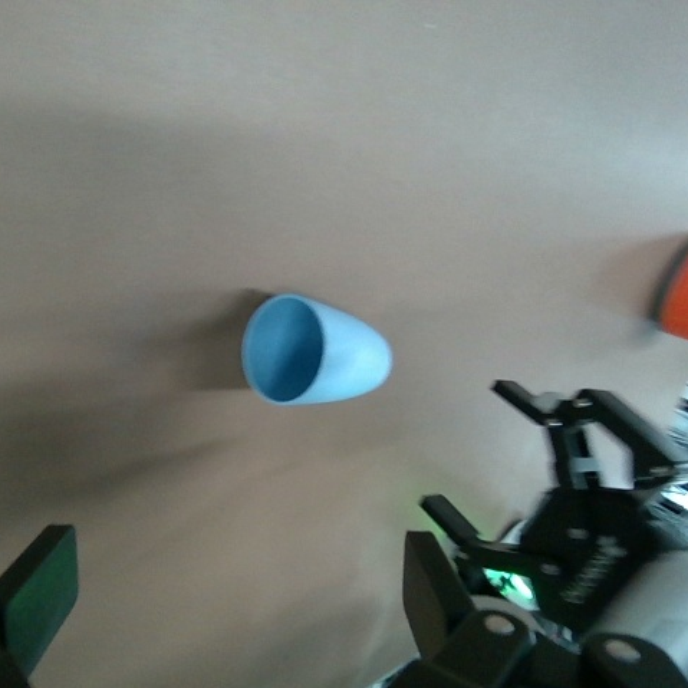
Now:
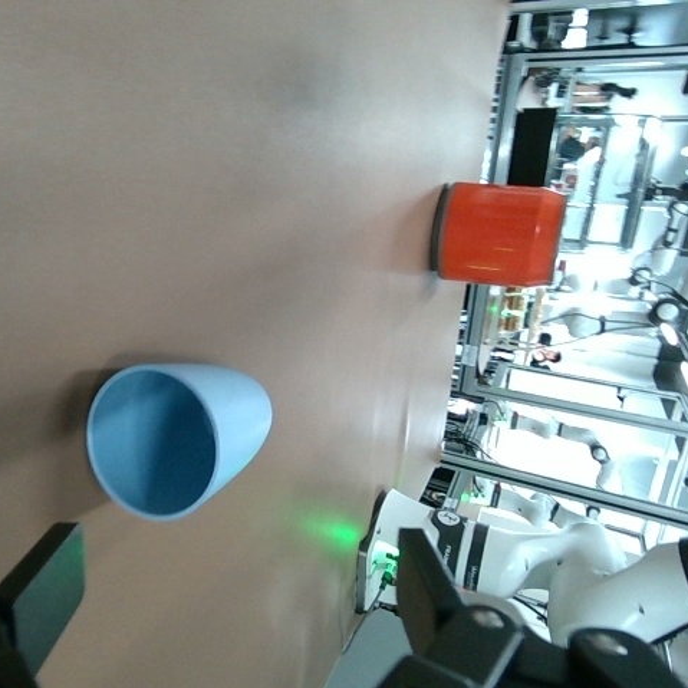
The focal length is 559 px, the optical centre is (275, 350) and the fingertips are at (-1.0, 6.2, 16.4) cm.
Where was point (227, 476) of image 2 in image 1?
[330, 392]
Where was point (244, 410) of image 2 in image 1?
[361, 352]
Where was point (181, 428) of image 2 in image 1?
[308, 348]
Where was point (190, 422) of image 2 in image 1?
[313, 345]
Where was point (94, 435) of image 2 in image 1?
[249, 335]
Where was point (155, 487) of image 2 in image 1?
[280, 387]
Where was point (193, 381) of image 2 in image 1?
[323, 315]
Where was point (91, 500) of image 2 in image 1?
[233, 380]
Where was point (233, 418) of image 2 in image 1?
[346, 352]
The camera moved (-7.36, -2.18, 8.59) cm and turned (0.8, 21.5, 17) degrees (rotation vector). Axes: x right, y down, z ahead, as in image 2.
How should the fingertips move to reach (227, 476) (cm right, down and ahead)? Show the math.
Match in image 1: (330, 392)
Lens distortion: small
Without the rotation = (330, 392) rotated by (-0.8, -21.5, -17) degrees = (131, 415)
Parallax in x = 131 - 227 = -96 px
Pixels from centre = 131 - 275 = -144 px
Depth = (focal length * move right - pixels from centre * move ahead) / parallax = (559 * (-7.36) - (-144) * 8.59) / (-96) = (-4114.24 - (-1236.96)) / (-96) = -2877.28 / (-96) = 30.0 cm
Right of the camera = (x - centre x) * depth / focal length = (227 - 275) * 30.0 / 559 = -2.6 cm
Down from the camera = (y - centre y) * depth / focal length = (476 - 350) * 30.0 / 559 = 6.8 cm
From the fingertips = (right, down, depth) - fingertips = (-2.6, 6.8, 30.0) - (-1.0, 6.2, 16.4) = (-1.6, 0.6, 13.6) cm
Is that point where the fingertips would close? no
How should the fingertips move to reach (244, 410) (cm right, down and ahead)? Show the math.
Match in image 1: (361, 352)
Lens distortion: small
Without the rotation = (361, 352) rotated by (-0.8, -21.5, -17) degrees = (150, 366)
Parallax in x = 150 - 244 = -94 px
Pixels from centre = 150 - 275 = -125 px
Depth = (focal length * move right - pixels from centre * move ahead) / parallax = (559 * (-7.36) - (-125) * 8.59) / (-94) = (-4114.24 - (-1073.75)) / (-94) = -3040.49 / (-94) = 32.3 cm
Right of the camera = (x - centre x) * depth / focal length = (244 - 275) * 32.3 / 559 = -1.8 cm
Down from the camera = (y - centre y) * depth / focal length = (410 - 350) * 32.3 / 559 = 3.5 cm
From the fingertips = (right, down, depth) - fingertips = (-1.8, 3.5, 32.3) - (-1.0, 6.2, 16.4) = (-0.8, -2.7, 15.9) cm
Is that point where the fingertips would close? no
